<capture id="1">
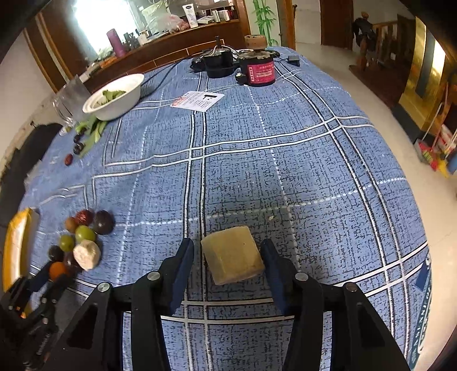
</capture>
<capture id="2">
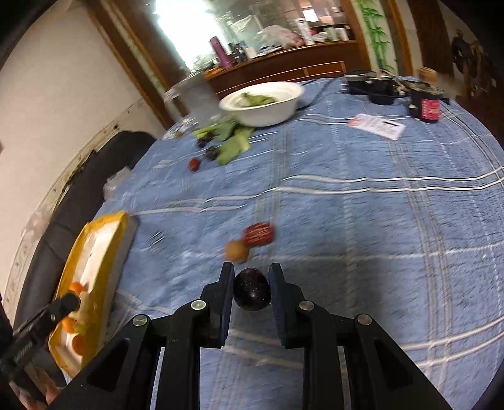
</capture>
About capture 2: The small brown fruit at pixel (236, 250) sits 0.163 metres from the camera.
